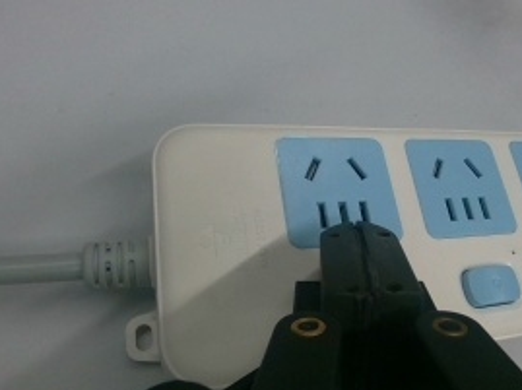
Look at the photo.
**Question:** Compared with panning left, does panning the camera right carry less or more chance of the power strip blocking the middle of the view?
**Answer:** more

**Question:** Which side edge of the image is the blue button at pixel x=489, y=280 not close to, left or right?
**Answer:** left

